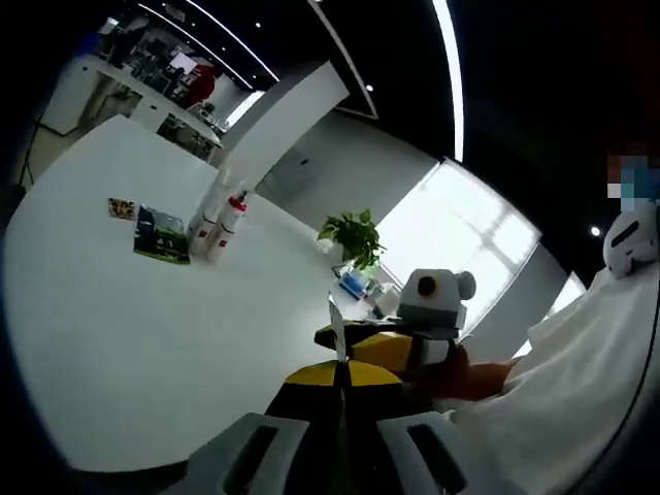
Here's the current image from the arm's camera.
1. What distance separates the spot at (416, 190) from the camera? Tell me briefly.
The camera is 2.60 m from the spot at (416, 190).
2. How much distance separates the camera from the spot at (213, 332)? Tell me briefly.
About 0.26 m from the camera.
3. In this image, is the spot at (473, 113) over 0.9 m away from the camera?
Yes.
4. I need to know: is the spot at (185, 304) nearer the camera than the spot at (355, 110) is?
Yes.
5. Any idea how far the spot at (473, 113) is from the spot at (355, 110)? Tell me briefly.
Somewhere around 2.05 m.
6. Need the farther of the spot at (224, 310) and the spot at (177, 334) from the camera. Tell me briefly.
I'd go with the spot at (224, 310).
7. Please give distance of the spot at (224, 310) from the spot at (416, 190). Tell me briefly.
It comes to 2.75 m.
